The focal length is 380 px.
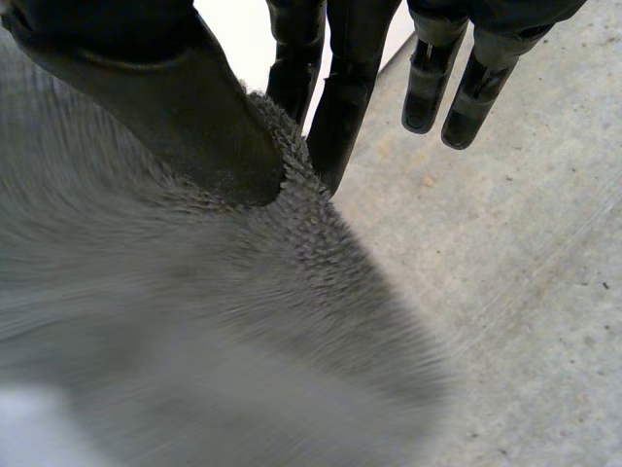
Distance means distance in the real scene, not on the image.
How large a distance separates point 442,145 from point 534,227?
244 millimetres

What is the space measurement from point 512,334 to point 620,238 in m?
0.20

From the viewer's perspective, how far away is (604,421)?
0.46 m

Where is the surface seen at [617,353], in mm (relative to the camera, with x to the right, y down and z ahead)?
(393, 156, 481)

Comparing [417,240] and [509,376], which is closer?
[509,376]

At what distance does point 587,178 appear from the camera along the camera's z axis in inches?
22.74

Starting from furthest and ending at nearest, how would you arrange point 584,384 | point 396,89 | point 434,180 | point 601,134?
point 396,89, point 434,180, point 601,134, point 584,384

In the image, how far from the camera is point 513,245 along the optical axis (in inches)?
23.81

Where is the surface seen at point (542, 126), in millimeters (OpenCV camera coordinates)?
(402, -177, 648)

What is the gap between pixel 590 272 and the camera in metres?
0.53

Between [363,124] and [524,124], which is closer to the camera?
[524,124]

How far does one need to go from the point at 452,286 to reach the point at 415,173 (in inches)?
9.66

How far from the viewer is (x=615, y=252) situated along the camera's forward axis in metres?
0.52

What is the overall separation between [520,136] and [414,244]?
0.860 feet

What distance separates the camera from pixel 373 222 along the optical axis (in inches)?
30.80

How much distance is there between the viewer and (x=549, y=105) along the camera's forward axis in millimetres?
656

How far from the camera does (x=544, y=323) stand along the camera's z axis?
1.769 ft

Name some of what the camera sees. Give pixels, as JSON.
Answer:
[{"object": "towel", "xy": [224, 321]}]
